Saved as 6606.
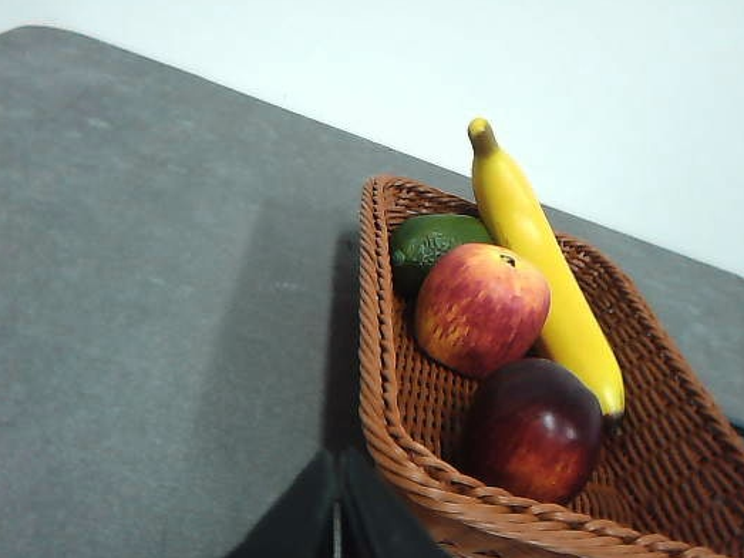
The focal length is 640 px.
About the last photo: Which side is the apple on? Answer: Right
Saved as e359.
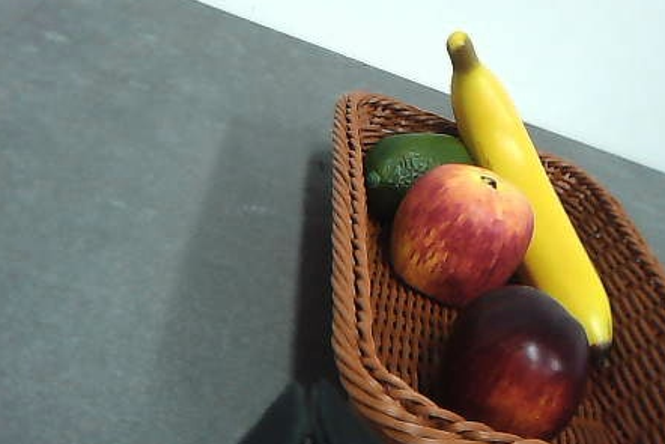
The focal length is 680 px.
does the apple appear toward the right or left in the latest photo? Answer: Right
